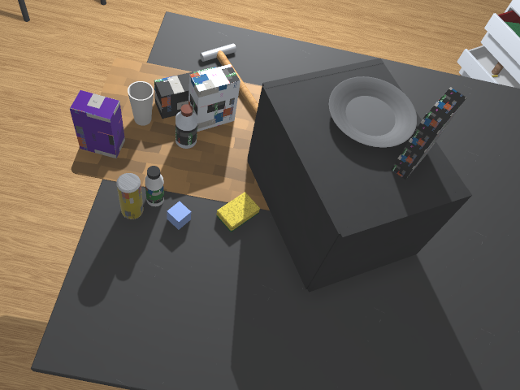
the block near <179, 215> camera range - 1.3 m
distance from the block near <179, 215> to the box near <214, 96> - 0.3 m
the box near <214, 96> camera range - 1.3 m
